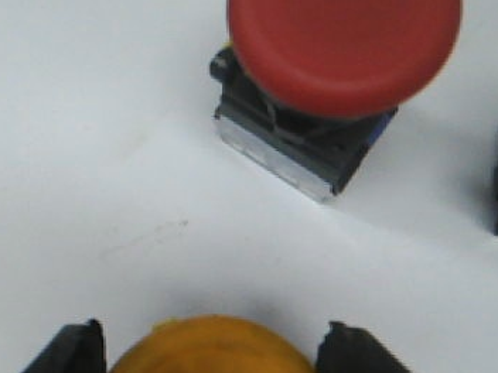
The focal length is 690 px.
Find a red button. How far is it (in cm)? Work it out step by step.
Pixel: (344, 12)
Endpoints: (228, 12), (460, 12)
Span in the image = 460 - 228 = 232 px
Actual span ≈ 3.8 cm
Depth = focal length × actual span / span in the image = 690 × 3.8 / 232 = 11.3 cm
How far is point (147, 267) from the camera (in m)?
0.183
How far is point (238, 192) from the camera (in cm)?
18.5
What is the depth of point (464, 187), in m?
0.184
